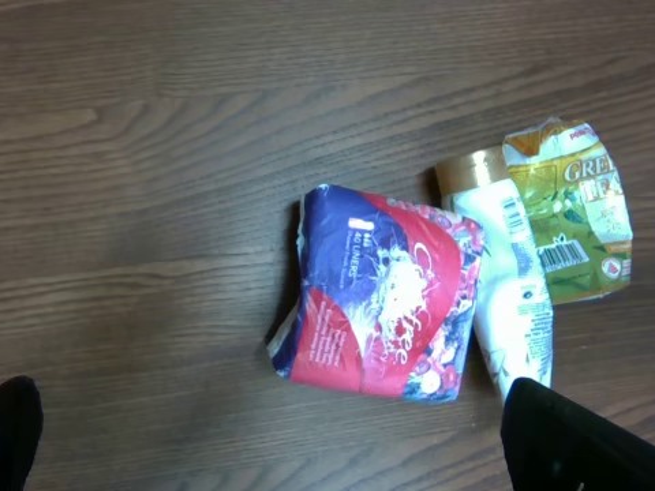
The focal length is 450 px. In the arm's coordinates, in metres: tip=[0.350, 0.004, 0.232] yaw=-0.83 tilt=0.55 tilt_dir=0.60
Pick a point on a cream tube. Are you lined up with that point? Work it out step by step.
Cream tube: at (478, 190)
Spot straight below the gripper: (234, 320)
Gap right in the image ≈ 0.172 m
Gap up in the image ≈ 0.096 m
Image right, in the arm's axes = (cos(yaw), sin(yaw)) = (cos(-0.83), sin(-0.83)) = (0.675, -0.738)
Image up, in the arm's axes = (-sin(yaw), cos(yaw)) = (0.738, 0.675)
Move = gap right × image right + gap up × image up = 0.172 × (0.675, -0.738) + 0.096 × (0.738, 0.675) = (0.187, -0.062) m
New position = tip + move = (0.350, 0.004) + (0.187, -0.062) = (0.537, -0.058) m
Distance to move = √(0.187² + (-0.062)²) = 0.197 m
Lined up (within 0.02 m)? 0.197 ≥ 0.02, so no
